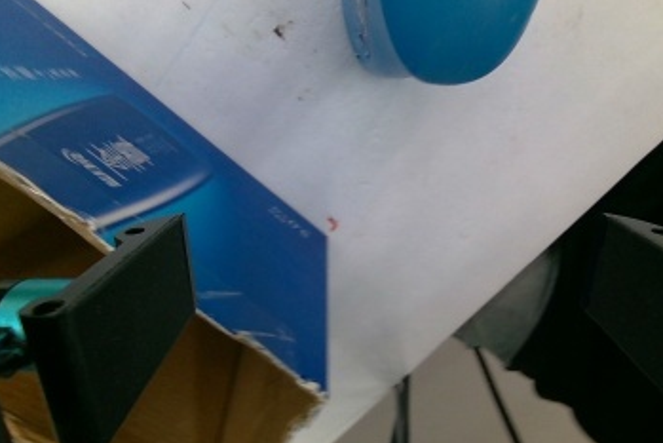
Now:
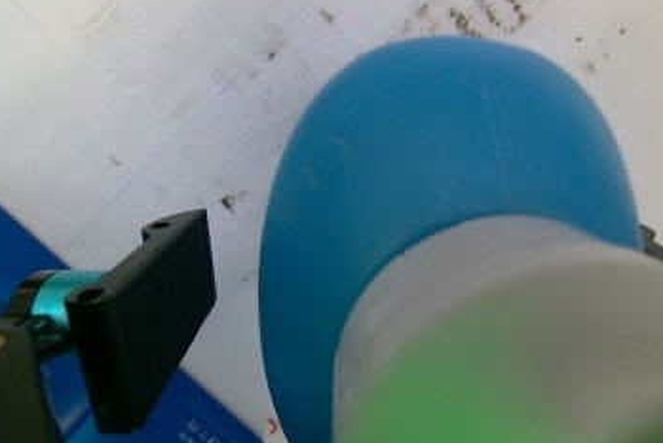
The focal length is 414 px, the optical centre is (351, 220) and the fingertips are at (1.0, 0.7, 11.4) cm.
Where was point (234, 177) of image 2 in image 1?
[282, 9]
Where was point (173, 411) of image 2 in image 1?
[257, 199]
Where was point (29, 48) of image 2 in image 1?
out of view
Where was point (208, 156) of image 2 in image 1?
out of view
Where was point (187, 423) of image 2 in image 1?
[270, 206]
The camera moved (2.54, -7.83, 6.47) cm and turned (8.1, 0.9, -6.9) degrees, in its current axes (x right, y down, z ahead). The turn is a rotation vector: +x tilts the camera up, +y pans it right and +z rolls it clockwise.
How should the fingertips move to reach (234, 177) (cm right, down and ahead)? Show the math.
In image 1: (282, 9)
Lens distortion: small
Without the rotation = (282, 9) rotated by (-8.1, -0.9, 6.9) degrees = (301, 71)
Parallax in y = 71 - 177 = -106 px
Pixels from centre = 71 - 220 = -149 px
Depth = (focal length * move down - pixels from centre * move ahead) / parallax = (414 * (-7.83) - (-149) * 6.47) / (-106) = (-3241.62 - (-964.03)) / (-106) = -2277.59 / (-106) = 21.5 cm
Right of the camera = (x - centre x) * depth / focal length = (234 - 351) * 21.5 / 414 = -6.1 cm
Down from the camera = (y - centre y) * depth / focal length = (177 - 220) * 21.5 / 414 = -2.2 cm
Offset = (right, down, depth) - fingertips = (-6.1, -2.2, 21.5) - (1.0, 0.7, 11.4) = (-7.1, -2.9, 10.1) cm
Would closing now pinch that exact spot? no
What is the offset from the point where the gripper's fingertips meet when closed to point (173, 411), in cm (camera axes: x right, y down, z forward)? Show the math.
In image 1: (257, 199)
Lens distortion: small
Without the rotation = (257, 199) rotated by (-8.1, -0.9, 6.9) degrees = (250, 246)
Parallax in y = 246 - 411 = -165 px
Pixels from centre = 246 - 220 = 26 px
Depth = (focal length * move down - pixels from centre * move ahead) / parallax = (414 * (-7.83) - 26 * 6.47) / (-165) = (-3241.62 - 168.22) / (-165) = -3409.84 / (-165) = 20.7 cm
Right of the camera = (x - centre x) * depth / focal length = (173 - 351) * 20.7 / 414 = -8.9 cm
Down from the camera = (y - centre y) * depth / focal length = (411 - 220) * 20.7 / 414 = 9.5 cm
Offset = (right, down, depth) - fingertips = (-8.9, 9.5, 20.7) - (1.0, 0.7, 11.4) = (-9.9, 8.8, 9.3) cm
Would closing now pinch that exact spot? no
